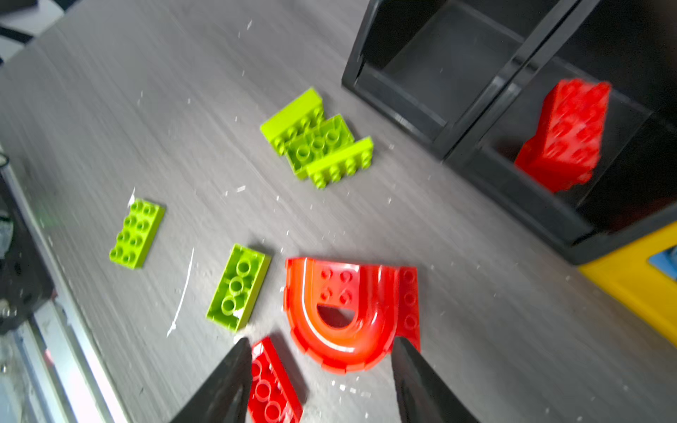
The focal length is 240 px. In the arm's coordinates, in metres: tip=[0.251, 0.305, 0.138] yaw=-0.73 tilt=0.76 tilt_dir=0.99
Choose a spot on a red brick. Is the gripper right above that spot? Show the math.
Red brick: pixel (273, 384)
Where the gripper would land: (348, 315)
Gap right in the picture ≈ -0.061 m
Gap up in the picture ≈ -0.049 m
Picture right, in the arm's axes = (cos(yaw), sin(yaw)) = (cos(-0.73), sin(-0.73)) = (0.745, -0.667)
Picture up, in the arm's axes = (-sin(yaw), cos(yaw)) = (0.667, 0.745)
Move = gap right * picture right + gap up * picture up = -0.061 * (0.745, -0.667) + (-0.049) * (0.667, 0.745) = (-0.078, 0.004) m
New position = tip + move = (0.251, 0.305) + (-0.078, 0.004) = (0.173, 0.309) m
Length of the move = sqrt((-0.078)^2 + 0.004^2) = 0.078 m
Lined up (within 0.02 m)? 0.078 >= 0.02, so no
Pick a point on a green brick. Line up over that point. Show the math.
Green brick: pixel (237, 287)
Where the gripper would land: (348, 315)
Gap right in the picture ≈ -0.099 m
Gap up in the picture ≈ 0.021 m
Picture right, in the arm's axes = (cos(yaw), sin(yaw)) = (cos(-0.73), sin(-0.73)) = (0.745, -0.667)
Picture up, in the arm's axes = (-sin(yaw), cos(yaw)) = (0.667, 0.745)
Move = gap right * picture right + gap up * picture up = -0.099 * (0.745, -0.667) + 0.021 * (0.667, 0.745) = (-0.060, 0.082) m
New position = tip + move = (0.251, 0.305) + (-0.060, 0.082) = (0.191, 0.387) m
Length of the move = sqrt((-0.060)^2 + 0.082^2) = 0.102 m
Lined up to begin with (within 0.02 m)? 0.102 >= 0.02, so no
